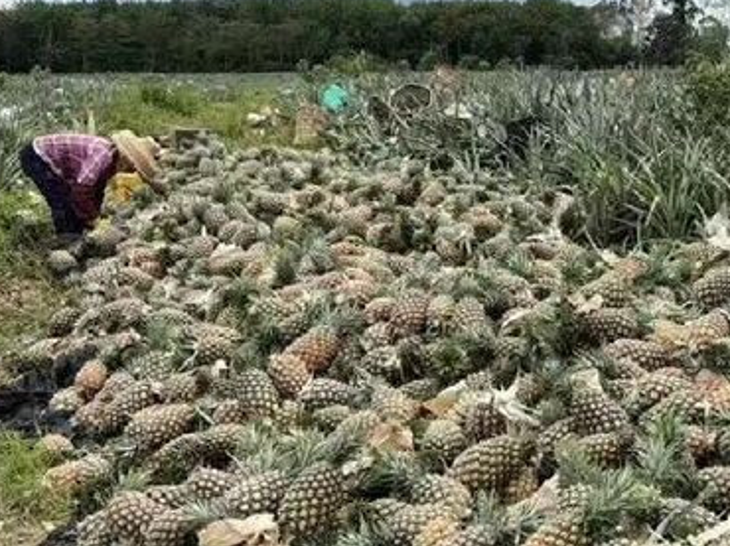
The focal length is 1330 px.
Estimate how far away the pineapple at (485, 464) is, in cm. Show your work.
Opposite edges: (466, 488), (521, 436)
Real span ~ 16.9 cm
Span in the image = sqrt((521 - 466)**2 + (488 - 436)**2) = 76 px
Depth = focal length * real span / span in the image = 1330 * 16.9 / 76 = 295.7 cm
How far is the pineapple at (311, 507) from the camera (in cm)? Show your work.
Opposite edges: (311, 465), (311, 542)
Real span ~ 16.7 cm
Span in the image = 542 - 465 = 77 px
Depth = focal length * real span / span in the image = 1330 * 16.7 / 77 = 288.5 cm
